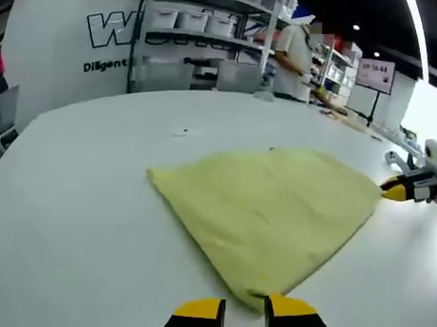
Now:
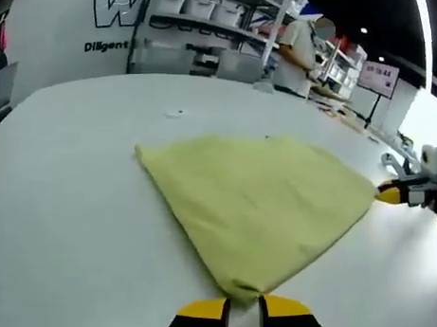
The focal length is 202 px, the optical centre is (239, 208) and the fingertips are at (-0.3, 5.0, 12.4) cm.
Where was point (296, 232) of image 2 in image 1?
[304, 241]
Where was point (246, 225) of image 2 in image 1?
[258, 239]
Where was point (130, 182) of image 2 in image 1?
[143, 205]
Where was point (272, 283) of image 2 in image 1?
[282, 290]
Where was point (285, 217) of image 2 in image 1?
[293, 227]
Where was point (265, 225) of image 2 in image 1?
[275, 237]
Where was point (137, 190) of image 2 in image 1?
[151, 212]
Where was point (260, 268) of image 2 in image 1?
[271, 278]
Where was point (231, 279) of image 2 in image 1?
[246, 289]
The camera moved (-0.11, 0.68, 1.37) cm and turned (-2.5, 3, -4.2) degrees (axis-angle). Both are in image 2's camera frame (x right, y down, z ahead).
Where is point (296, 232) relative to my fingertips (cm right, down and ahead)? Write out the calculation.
Match in image 1: (304, 241)
Lens distortion: small
With the camera's turn undone = (304, 241) rotated by (2.5, -3, 4.2) degrees = (290, 236)
Shift in x = 290 - 296 = -6 px, too small to triangulate
Estimated depth ≈ 18.7 cm
Right of the camera ≈ 5.5 cm
Down from the camera ≈ 2.3 cm
From the fingertips = (right, down, depth) - fingertips = (5.5, 2.3, 18.7) - (-0.3, 5.0, 12.4) = (5.8, -2.7, 6.3) cm
Between the fingers? no
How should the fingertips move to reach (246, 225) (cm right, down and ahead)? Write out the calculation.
Match in image 1: (258, 239)
Lens distortion: small
With the camera's turn undone = (258, 239) rotated by (2.5, -3, 4.2) degrees = (245, 231)
Shift in y = 231 - 225 = 6 px, too small to triangulate
Estimated depth ≈ 17.7 cm
Right of the camera = (x - centre x) * depth / focal length = (246 - 239) * 17.7 / 202 = 0.6 cm
Down from the camera = (y - centre y) * depth / focal length = (225 - 208) * 17.7 / 202 = 1.5 cm
From the fingertips = (right, down, depth) - fingertips = (0.6, 1.5, 17.7) - (-0.3, 5.0, 12.4) = (0.9, -3.5, 5.3) cm
Between the fingers? no
